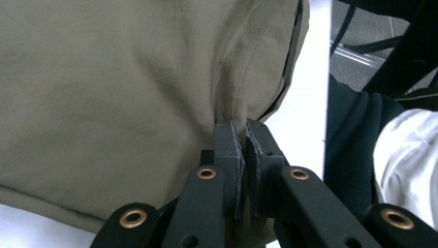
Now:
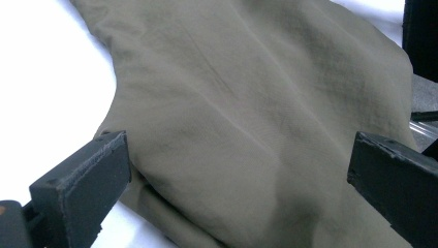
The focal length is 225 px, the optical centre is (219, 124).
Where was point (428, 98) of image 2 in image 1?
[372, 29]
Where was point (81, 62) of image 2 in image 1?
out of view
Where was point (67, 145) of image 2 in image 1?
out of view
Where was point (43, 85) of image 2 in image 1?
out of view
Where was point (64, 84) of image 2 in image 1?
out of view
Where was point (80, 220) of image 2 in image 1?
on the gripper
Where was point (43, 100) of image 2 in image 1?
out of view
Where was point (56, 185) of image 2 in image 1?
on the gripper
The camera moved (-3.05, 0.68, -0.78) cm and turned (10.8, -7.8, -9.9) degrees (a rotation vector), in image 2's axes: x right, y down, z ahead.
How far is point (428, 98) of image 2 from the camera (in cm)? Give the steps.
Match in image 1: (372, 29)
Lens distortion: small
With the camera's turn undone = (372, 29) rotated by (-10.8, 7.8, 9.9) degrees = (424, 99)
Shift in x = 424 − 428 = -4 px, too small to triangulate
Depth ≈ 120.2 cm
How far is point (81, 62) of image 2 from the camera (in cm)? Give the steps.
Match in image 1: out of view, so can't triangulate
Depth ≈ 17.2 cm
